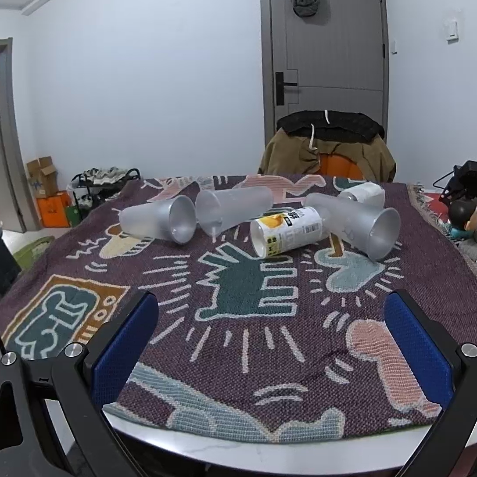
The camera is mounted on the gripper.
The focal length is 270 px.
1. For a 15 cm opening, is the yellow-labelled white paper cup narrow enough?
Yes.
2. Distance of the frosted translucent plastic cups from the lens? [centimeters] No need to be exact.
45 cm.
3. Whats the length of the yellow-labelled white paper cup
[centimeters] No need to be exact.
12 cm.
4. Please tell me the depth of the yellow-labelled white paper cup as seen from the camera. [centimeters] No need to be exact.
41 cm.
